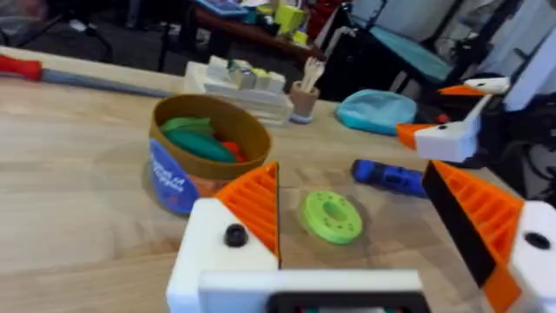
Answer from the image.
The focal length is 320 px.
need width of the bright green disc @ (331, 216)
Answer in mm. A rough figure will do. 86 millimeters
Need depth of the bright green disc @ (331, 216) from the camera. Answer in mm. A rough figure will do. 472 millimeters
